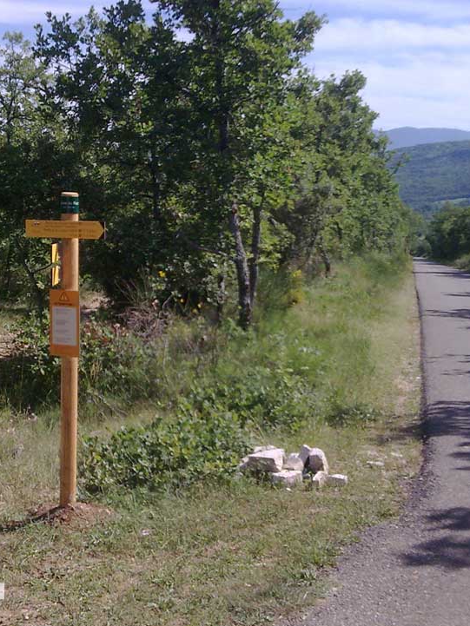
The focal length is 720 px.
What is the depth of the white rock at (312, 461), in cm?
600.8
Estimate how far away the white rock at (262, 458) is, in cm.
591.4
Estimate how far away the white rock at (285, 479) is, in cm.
574.6
